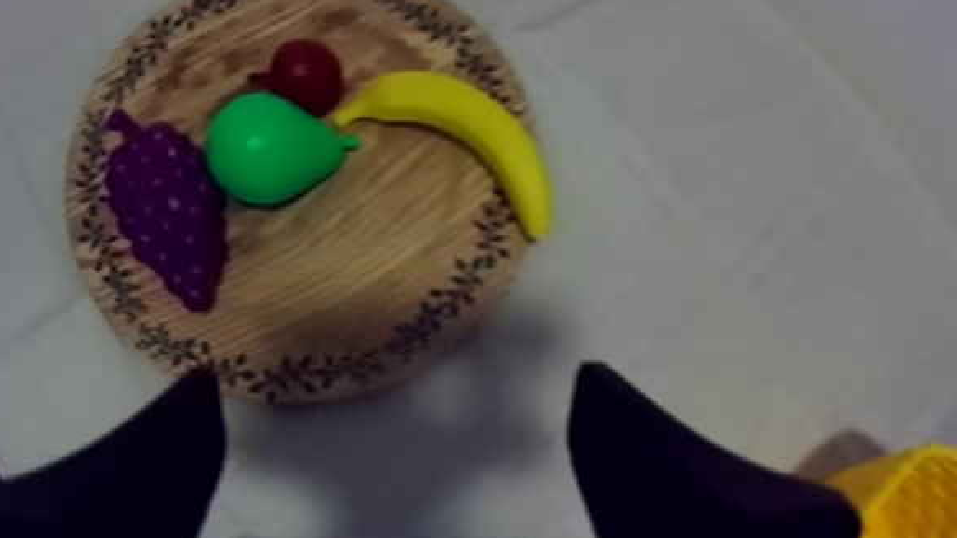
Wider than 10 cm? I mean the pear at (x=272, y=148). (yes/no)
no
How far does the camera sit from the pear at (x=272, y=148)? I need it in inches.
13.6 in
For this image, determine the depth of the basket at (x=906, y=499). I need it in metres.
0.320 m
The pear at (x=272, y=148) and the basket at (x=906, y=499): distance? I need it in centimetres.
47.5 cm
